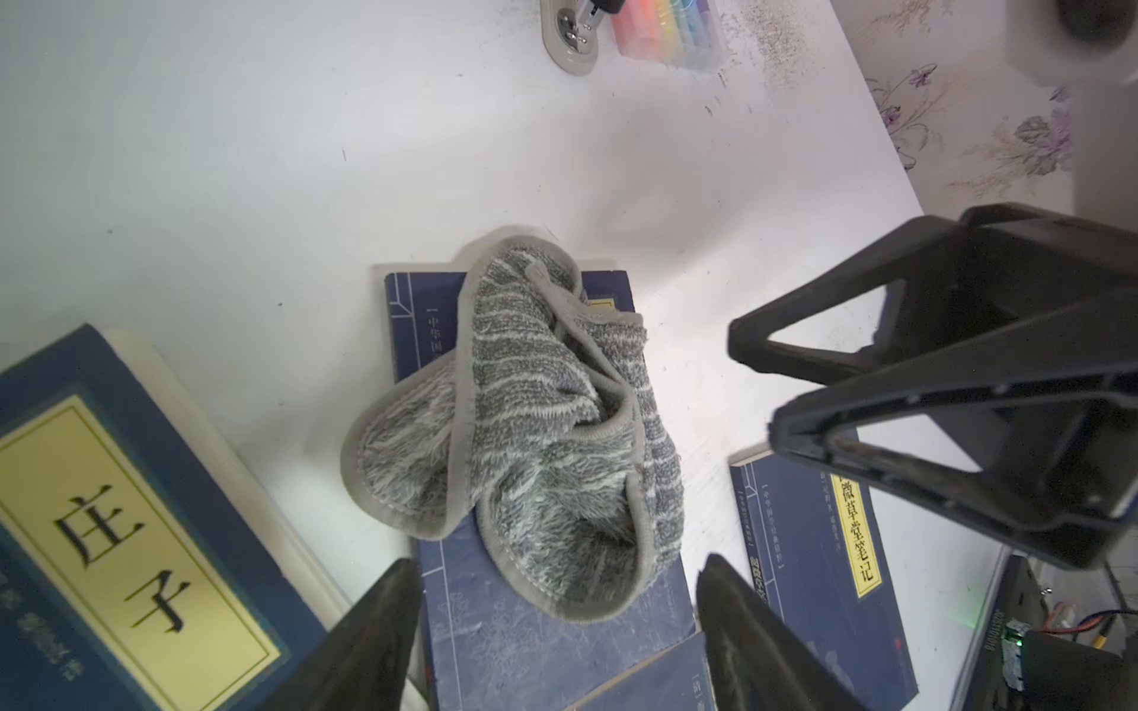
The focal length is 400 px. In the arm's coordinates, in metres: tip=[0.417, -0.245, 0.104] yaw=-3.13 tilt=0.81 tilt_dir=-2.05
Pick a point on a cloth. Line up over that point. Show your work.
Cloth: pixel (535, 431)
Going straight down, the gripper lands at: (481, 524)
Error right in the picture ~ 0.009 m
Error up in the picture ~ 0.034 m
Picture right, in the arm's axes = (cos(yaw), sin(yaw)) = (cos(-3.13), sin(-3.13)) = (-1.000, -0.012)
Picture up, in the arm's axes = (-sin(yaw), cos(yaw)) = (0.012, -1.000)
Move = error right * picture right + error up * picture up = 0.009 * (-1.000, -0.012) + 0.034 * (0.012, -1.000) = (-0.009, -0.034) m
New position = tip + move = (0.417, -0.245) + (-0.009, -0.034) = (0.408, -0.279) m
Length of the move = sqrt((-0.009)**2 + (-0.034)**2) = 0.035 m
Lined up to begin with (within 0.02 m)? 0.035 >= 0.02, so no
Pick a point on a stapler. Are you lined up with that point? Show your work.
Stapler: pixel (569, 30)
Going straight down, the gripper lands at: (481, 524)
Error right in the picture ~ 0.045 m
Error up in the picture ~ 0.260 m
Picture right, in the arm's axes = (cos(yaw), sin(yaw)) = (cos(-3.13), sin(-3.13)) = (-1.000, -0.012)
Picture up, in the arm's axes = (-sin(yaw), cos(yaw)) = (0.012, -1.000)
Move = error right * picture right + error up * picture up = 0.045 * (-1.000, -0.012) + 0.260 * (0.012, -1.000) = (-0.042, -0.261) m
New position = tip + move = (0.417, -0.245) + (-0.042, -0.261) = (0.375, -0.506) m
Length of the move = sqrt((-0.042)**2 + (-0.261)**2) = 0.264 m
Lined up (within 0.02 m)? 0.264 >= 0.02, so no
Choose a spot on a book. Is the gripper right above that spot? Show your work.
Book: pixel (523, 634)
Going straight down, the gripper lands at: (481, 524)
Error right in the picture ~ 0.023 m
Error up in the picture ~ -0.046 m
Picture right, in the arm's axes = (cos(yaw), sin(yaw)) = (cos(-3.13), sin(-3.13)) = (-1.000, -0.012)
Picture up, in the arm's axes = (-sin(yaw), cos(yaw)) = (0.012, -1.000)
Move = error right * picture right + error up * picture up = 0.023 * (-1.000, -0.012) + (-0.046) * (0.012, -1.000) = (-0.024, 0.046) m
New position = tip + move = (0.417, -0.245) + (-0.024, 0.046) = (0.393, -0.199) m
Length of the move = sqrt((-0.024)**2 + 0.046**2) = 0.052 m
Lined up (within 0.02 m)? 0.052 >= 0.02, so no
